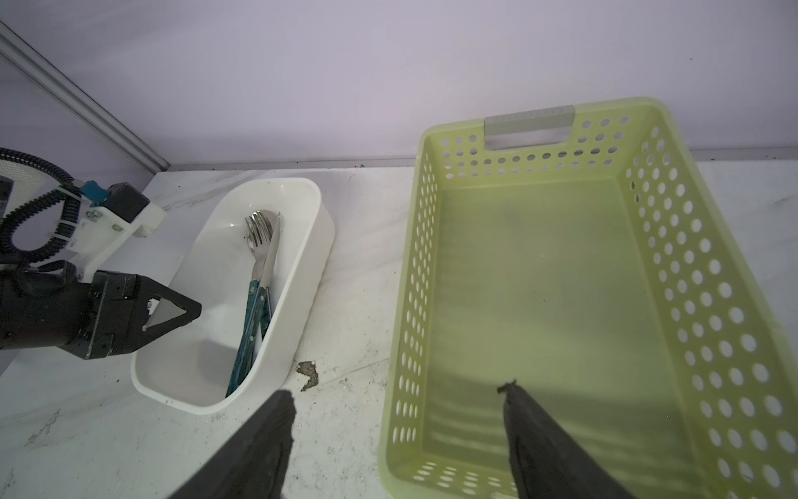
Locate the green basket at <673, 259> first; is the dark crumb at <308, 373> on its left or right side in the image?
Answer: left
Measured from the green basket at <673, 259>, is the dark crumb at <308, 373> up or down in the camera frame?
Answer: down
If the gripper were moved 7 centimetres forward, would its fingertips stop short of the green basket at <673, 259>?
Answer: yep
